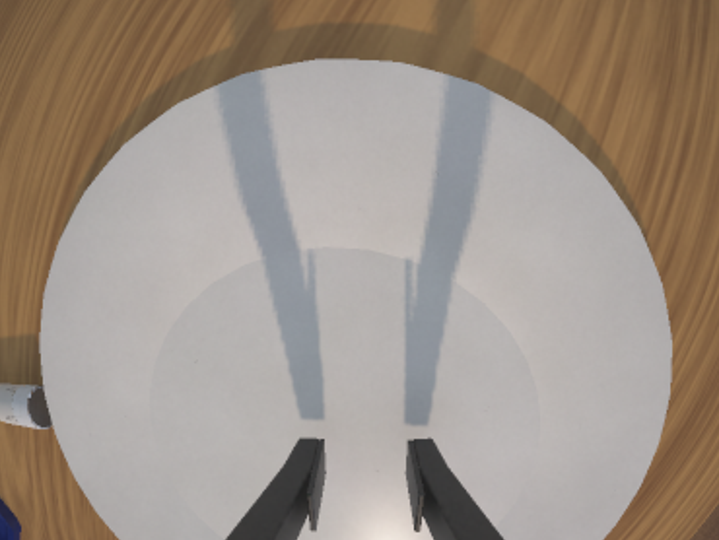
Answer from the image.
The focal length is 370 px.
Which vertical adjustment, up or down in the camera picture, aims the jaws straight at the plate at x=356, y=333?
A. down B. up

B.

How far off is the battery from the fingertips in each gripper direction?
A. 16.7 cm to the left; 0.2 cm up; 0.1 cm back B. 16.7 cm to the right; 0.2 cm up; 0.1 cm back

A.

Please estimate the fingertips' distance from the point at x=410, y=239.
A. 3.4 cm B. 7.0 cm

B.

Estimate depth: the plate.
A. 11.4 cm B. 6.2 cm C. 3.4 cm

A.

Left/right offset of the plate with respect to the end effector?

0.3 cm to the left

